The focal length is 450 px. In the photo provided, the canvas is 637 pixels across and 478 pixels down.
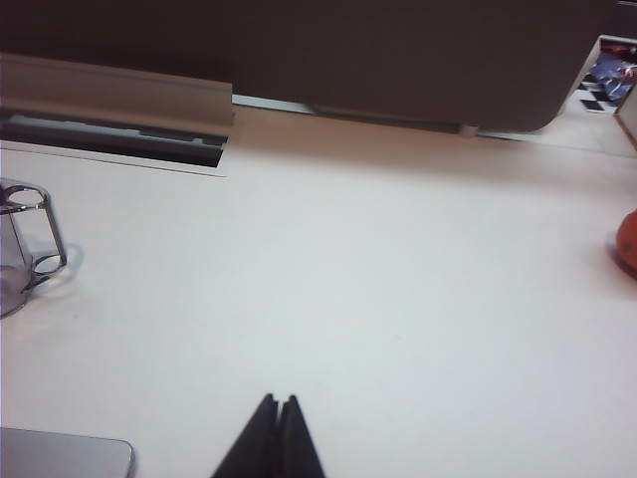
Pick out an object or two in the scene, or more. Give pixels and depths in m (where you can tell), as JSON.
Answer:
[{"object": "water cup", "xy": [20, 250]}, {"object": "laptop", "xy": [60, 453], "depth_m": 0.282}, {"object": "pale cable tray", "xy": [120, 100]}]

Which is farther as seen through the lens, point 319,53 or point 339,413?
point 319,53

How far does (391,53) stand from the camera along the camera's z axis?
53.2 cm

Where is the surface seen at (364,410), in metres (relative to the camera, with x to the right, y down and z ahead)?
(0.031, 0.131, 0.344)

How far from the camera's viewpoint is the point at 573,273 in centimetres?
46.7

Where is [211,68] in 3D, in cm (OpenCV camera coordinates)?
(-14.0, -21.1, 56.6)

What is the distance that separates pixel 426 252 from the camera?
467 millimetres

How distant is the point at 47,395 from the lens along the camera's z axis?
0.329 m

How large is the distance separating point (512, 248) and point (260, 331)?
281 millimetres

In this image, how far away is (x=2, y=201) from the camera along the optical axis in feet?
1.062

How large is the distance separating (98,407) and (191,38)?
1.364 feet

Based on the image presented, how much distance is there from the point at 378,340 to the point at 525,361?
12.6 centimetres

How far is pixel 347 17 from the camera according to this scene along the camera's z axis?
0.505 m

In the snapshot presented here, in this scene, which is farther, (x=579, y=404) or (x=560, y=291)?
(x=560, y=291)

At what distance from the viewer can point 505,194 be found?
547 mm

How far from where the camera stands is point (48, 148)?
519 mm

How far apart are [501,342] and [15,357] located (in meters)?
0.395

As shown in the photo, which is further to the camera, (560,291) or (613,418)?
(560,291)
